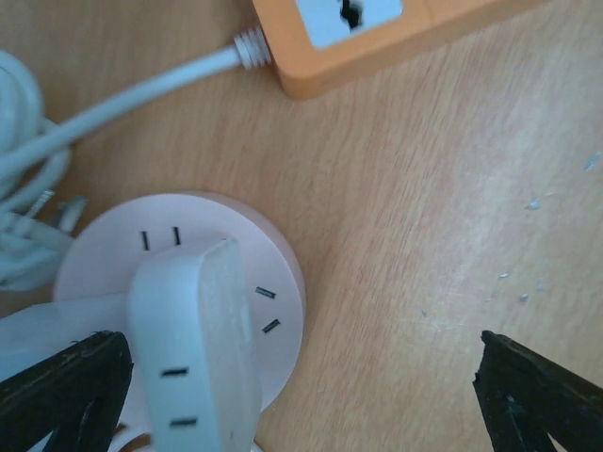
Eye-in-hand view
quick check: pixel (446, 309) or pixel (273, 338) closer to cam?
pixel (273, 338)
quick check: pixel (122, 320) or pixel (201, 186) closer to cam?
pixel (122, 320)
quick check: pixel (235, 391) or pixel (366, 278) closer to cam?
pixel (235, 391)
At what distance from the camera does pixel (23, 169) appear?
about 149mm
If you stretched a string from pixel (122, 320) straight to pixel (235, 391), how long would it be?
about 46mm
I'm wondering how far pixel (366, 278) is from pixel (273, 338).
about 52mm
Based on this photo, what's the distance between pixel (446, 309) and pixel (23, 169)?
about 192mm
